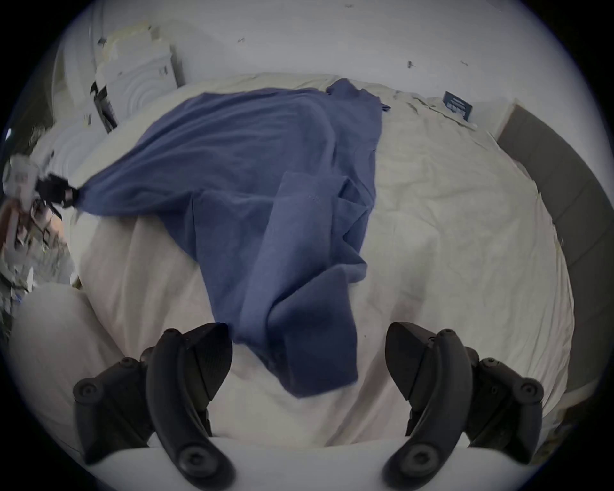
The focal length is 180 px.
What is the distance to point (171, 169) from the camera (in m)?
0.186

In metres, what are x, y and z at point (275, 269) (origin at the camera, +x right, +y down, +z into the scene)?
(-0.020, 0.015, 0.111)

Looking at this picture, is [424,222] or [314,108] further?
[314,108]

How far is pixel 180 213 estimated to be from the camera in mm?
149

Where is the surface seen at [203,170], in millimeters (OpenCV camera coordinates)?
(-123, -89, 182)

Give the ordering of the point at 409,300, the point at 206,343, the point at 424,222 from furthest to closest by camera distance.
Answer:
the point at 424,222 > the point at 409,300 > the point at 206,343

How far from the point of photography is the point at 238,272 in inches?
4.97

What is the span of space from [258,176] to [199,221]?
77mm

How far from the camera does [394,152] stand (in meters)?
0.229

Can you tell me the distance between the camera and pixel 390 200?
178mm

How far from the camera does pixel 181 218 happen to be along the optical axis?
0.481 feet

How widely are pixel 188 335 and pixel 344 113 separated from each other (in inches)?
13.59

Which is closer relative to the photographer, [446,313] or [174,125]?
[446,313]

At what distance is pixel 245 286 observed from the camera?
0.121m

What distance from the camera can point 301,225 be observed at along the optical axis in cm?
12.1

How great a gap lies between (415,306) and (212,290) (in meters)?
0.161

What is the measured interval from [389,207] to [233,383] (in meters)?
0.206

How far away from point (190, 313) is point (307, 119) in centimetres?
28.3

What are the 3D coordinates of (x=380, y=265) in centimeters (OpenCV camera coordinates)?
(6.1, 1.6, 14.3)

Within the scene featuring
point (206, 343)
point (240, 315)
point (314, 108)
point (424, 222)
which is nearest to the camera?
point (206, 343)

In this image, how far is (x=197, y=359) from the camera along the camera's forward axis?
0.063 metres

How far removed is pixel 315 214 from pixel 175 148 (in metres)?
0.267

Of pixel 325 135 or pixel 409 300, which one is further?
pixel 325 135
